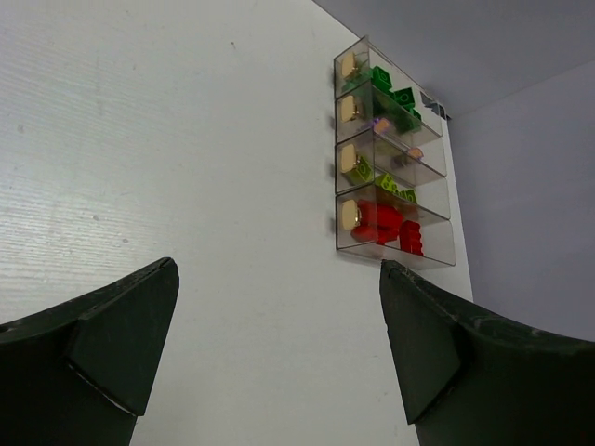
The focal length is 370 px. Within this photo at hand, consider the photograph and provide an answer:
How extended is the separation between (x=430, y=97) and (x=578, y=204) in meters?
0.36

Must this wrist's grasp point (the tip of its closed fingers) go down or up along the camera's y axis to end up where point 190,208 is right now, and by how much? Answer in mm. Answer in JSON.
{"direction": "up", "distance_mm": 34}

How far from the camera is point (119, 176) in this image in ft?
1.04

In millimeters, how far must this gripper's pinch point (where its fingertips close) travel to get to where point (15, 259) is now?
219

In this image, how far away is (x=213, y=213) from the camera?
14.76 inches

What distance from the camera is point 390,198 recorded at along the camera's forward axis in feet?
1.69

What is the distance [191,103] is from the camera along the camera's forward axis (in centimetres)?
38.4

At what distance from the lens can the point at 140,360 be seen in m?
0.11

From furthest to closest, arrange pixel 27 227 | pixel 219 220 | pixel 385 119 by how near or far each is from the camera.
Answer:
pixel 385 119 → pixel 219 220 → pixel 27 227

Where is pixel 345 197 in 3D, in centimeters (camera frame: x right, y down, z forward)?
(7.5, -4.0, 49.7)

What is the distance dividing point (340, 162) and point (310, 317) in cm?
22.2

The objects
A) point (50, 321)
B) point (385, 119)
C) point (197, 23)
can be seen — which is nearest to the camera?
point (50, 321)

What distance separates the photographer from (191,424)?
12.40 inches

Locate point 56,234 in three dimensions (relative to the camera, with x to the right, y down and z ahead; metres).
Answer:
(-0.179, 0.006, 0.277)

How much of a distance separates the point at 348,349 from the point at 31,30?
18.13 inches

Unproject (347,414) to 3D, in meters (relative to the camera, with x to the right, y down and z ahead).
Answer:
(0.069, 0.229, 0.441)

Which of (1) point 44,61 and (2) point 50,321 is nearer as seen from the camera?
(2) point 50,321

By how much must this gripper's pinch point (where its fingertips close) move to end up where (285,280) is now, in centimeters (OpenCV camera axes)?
(0.0, 4.5, 27.2)

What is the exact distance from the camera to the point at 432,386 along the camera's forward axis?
0.09 metres

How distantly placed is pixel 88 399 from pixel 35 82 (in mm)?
300

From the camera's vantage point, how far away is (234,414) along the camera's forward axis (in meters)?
0.34

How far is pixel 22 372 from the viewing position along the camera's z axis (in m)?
0.07

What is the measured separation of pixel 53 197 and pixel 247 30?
32.1cm

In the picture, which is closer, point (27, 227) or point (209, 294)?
point (27, 227)

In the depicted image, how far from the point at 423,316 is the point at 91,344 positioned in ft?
0.28

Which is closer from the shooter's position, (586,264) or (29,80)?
(29,80)

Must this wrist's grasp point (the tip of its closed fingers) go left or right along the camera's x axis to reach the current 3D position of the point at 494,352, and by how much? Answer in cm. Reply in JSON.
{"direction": "right", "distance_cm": 4.2}
